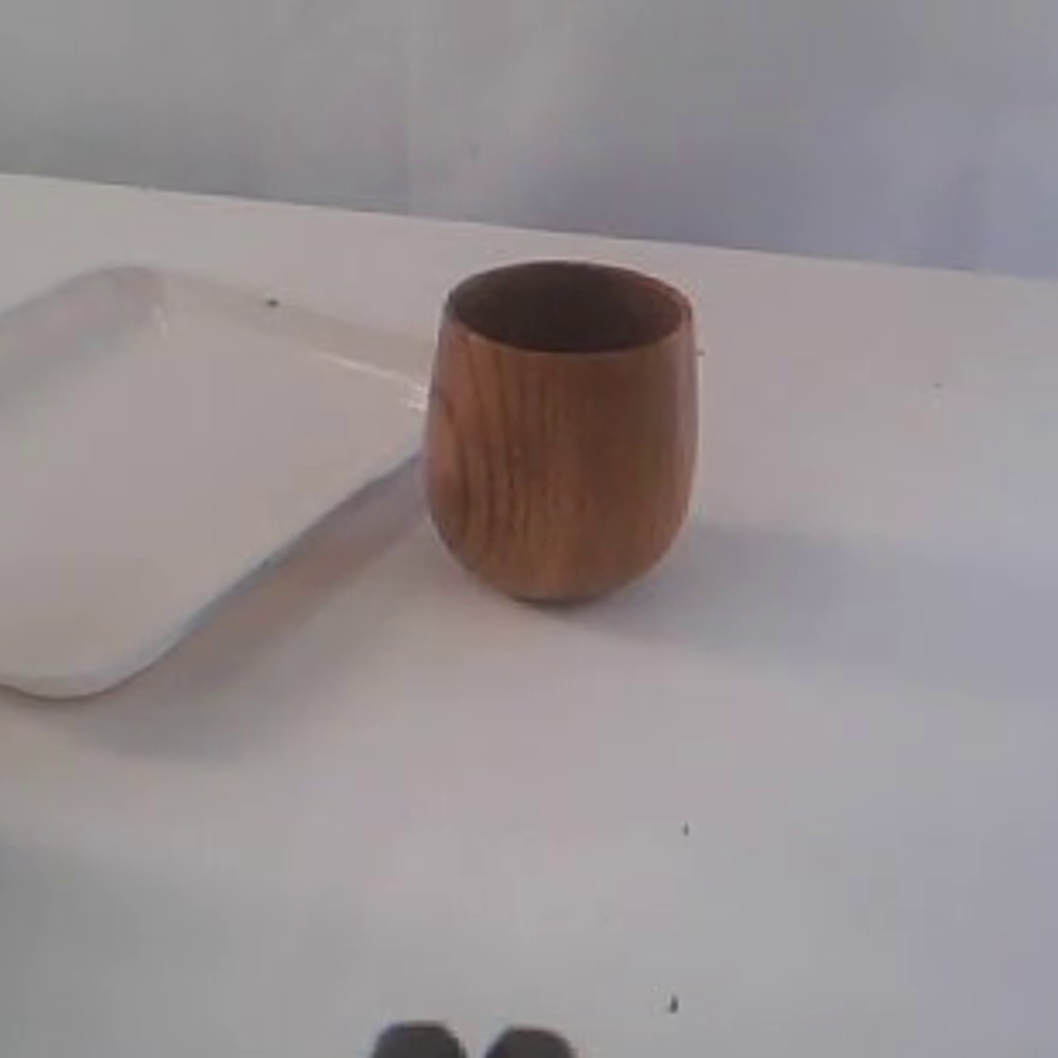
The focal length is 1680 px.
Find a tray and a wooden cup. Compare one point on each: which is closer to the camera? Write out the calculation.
Tray: at (118, 477), depth ≈ 52.6 cm
Wooden cup: at (559, 433), depth ≈ 43.4 cm
Compare the depths: 43.4 < 52.6
Answer: wooden cup
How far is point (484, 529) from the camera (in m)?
0.455
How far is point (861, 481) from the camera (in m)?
0.544
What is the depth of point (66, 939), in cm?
36.0
